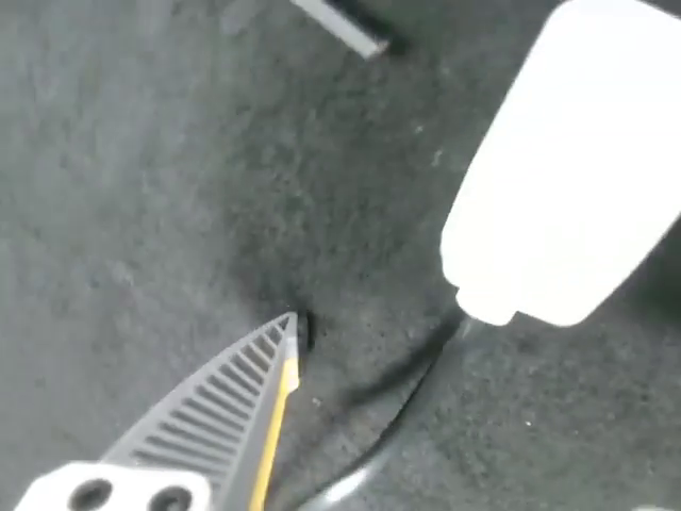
The spot at 421,386 and the spot at 479,221: which of them is farther from the lens?
=> spot at 421,386
The spot at 547,77 and the spot at 564,373: which of them is farther from the lens?
=> spot at 564,373
Depth of the spot at 278,49 from the viewer (centimetres)? A rough figure will do. Just the number.
=> 10
Say the depth of the spot at 147,48. (Unit: centimetres) A rough figure will do. Just the number.
=> 11
I want to know how far the spot at 278,49 is from the spot at 133,20. (Unit: centimetres) A rough figure will do. Just the number.
=> 3
please estimate depth for the spot at 133,20
(Unit: centimetres) A rough figure will do. Just the number.
=> 11
What is the distance between the spot at 479,221 and the spot at 147,48, measured point to point (centimetres)? A rough figure will do. Just the number.
=> 8
